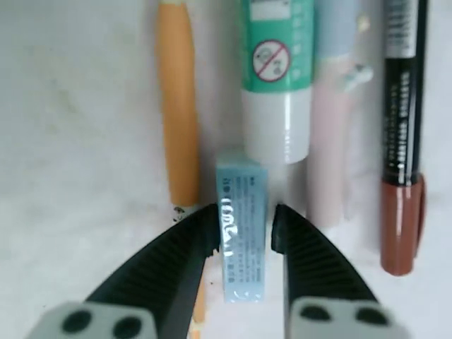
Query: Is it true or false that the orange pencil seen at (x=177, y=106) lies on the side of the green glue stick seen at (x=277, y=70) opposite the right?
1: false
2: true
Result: 2
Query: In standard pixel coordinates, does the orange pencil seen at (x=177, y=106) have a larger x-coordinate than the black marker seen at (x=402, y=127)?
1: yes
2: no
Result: 2
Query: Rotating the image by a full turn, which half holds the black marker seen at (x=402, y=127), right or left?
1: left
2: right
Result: 2
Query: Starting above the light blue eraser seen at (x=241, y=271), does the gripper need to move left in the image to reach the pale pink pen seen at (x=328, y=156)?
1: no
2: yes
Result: 1
